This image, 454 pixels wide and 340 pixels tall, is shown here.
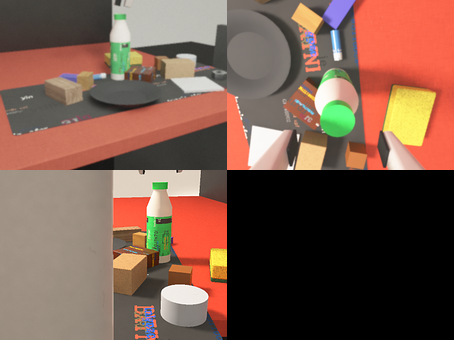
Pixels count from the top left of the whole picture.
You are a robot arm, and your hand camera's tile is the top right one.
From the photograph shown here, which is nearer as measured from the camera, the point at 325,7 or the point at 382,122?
the point at 325,7

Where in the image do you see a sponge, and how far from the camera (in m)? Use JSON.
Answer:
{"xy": [409, 113], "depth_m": 0.279}

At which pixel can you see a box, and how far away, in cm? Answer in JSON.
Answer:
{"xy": [305, 103], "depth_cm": 27.0}

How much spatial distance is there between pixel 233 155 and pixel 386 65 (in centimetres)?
35.9

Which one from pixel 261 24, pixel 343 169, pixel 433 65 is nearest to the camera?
pixel 261 24

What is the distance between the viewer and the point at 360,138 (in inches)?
12.65

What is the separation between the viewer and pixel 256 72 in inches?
10.96

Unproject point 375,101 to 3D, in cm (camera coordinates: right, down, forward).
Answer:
(6.8, 3.2, 30.6)

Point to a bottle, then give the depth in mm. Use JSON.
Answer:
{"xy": [337, 110], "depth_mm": 133}

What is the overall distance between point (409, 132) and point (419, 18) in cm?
20.2

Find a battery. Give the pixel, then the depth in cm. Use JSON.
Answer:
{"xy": [336, 45], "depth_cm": 26.2}

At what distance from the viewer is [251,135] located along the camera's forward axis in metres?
0.31

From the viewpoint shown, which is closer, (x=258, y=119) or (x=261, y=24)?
(x=261, y=24)

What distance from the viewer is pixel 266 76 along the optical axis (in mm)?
280

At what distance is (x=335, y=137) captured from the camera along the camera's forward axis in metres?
0.32

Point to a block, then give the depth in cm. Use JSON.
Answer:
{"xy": [307, 19], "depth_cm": 23.4}

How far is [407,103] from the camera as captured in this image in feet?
0.90

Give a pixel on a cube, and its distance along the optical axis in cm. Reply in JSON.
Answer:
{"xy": [355, 155], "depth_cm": 29.2}

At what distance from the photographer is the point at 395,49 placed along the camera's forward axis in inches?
11.17

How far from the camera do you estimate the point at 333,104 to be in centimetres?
13.4

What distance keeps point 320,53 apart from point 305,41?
34 millimetres

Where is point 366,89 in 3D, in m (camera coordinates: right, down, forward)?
(0.049, 0.008, 0.299)

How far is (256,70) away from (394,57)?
25.0cm
